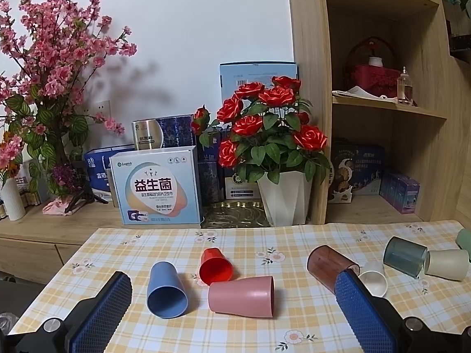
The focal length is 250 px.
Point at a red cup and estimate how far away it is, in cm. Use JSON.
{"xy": [216, 268], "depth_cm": 49.6}
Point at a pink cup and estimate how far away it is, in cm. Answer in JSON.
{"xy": [250, 298], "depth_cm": 37.6}
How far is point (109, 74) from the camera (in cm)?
89.2
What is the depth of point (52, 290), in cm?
44.5
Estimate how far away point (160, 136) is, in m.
0.805
